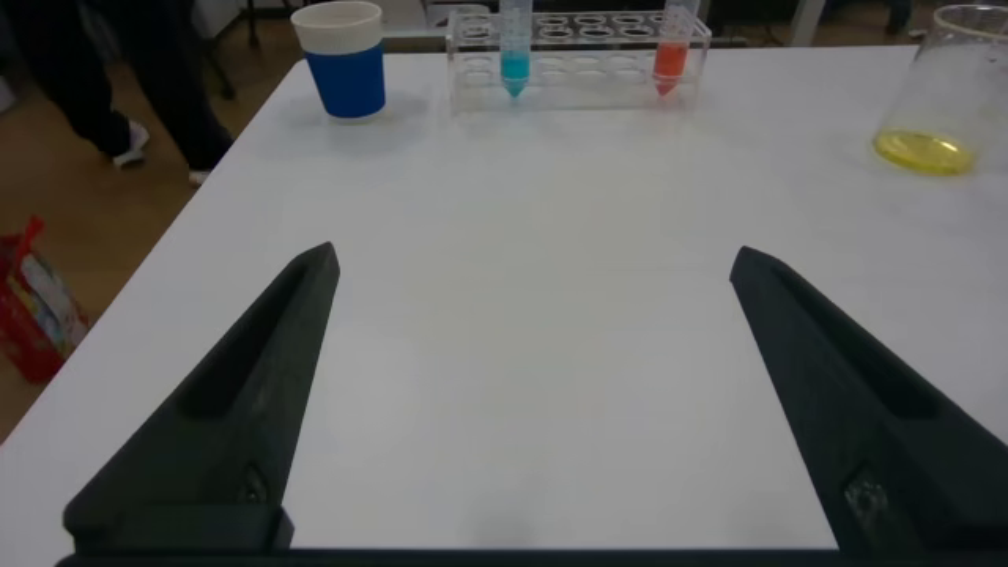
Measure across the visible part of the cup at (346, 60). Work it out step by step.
Physical size ≈ 6.4 cm
Opposite edges: (307, 62), (381, 60)
Apparent size = sqrt((381 - 307)^2 + (62 - 60)^2) = 74 px
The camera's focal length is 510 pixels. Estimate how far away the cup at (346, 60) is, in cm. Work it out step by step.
Distance from the camera = focal length * physical size / apparent size = 510 * 6.4 / 74 = 44.1 cm
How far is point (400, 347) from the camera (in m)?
0.29
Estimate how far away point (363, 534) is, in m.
0.21
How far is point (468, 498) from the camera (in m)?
0.23
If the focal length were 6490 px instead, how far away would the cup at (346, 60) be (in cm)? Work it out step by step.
Distance from the camera = focal length * physical size / apparent size = 6490 * 6.4 / 74 = 561.3 cm
